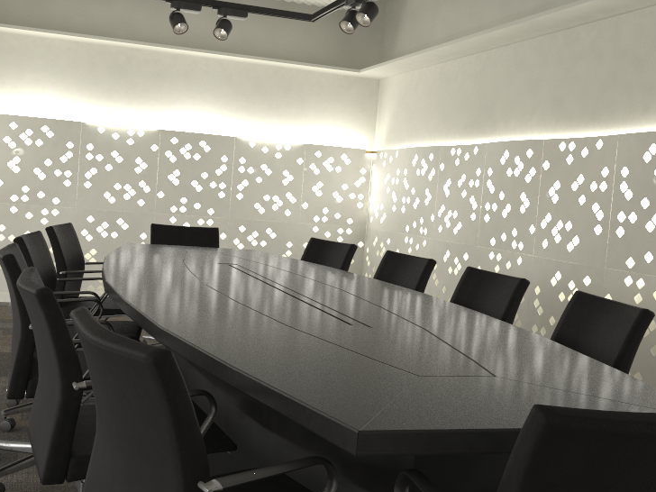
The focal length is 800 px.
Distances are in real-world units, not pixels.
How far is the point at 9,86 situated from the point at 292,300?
4164 mm

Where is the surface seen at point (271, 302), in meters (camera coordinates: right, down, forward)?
(-0.18, 0.18, 2.52)

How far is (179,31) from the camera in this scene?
4.62 metres

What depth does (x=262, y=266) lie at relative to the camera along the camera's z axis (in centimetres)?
367

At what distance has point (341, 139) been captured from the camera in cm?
678

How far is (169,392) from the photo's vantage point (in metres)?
1.21

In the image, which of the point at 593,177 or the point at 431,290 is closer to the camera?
the point at 593,177

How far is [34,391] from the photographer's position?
7.92 feet

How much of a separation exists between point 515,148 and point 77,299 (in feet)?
9.36

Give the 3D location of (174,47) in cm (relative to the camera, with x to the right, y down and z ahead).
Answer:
(-117, -151, 600)

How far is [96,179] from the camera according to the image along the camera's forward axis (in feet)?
19.6

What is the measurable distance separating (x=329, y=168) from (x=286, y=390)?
17.8 ft

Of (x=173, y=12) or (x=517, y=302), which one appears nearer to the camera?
(x=517, y=302)

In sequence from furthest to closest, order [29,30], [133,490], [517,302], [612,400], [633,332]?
[29,30] → [517,302] → [633,332] → [612,400] → [133,490]

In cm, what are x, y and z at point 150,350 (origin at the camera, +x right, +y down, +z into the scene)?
(-27, 16, 121)

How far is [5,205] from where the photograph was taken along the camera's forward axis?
5.77 meters

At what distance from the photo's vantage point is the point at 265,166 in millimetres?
6568

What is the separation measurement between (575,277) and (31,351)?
9.20 feet

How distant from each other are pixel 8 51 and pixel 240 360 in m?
5.01

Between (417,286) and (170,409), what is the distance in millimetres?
2505

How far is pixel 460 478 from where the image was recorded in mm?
1637

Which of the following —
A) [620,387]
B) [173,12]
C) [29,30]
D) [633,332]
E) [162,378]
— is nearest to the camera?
[162,378]

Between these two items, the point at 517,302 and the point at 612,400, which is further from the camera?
the point at 517,302
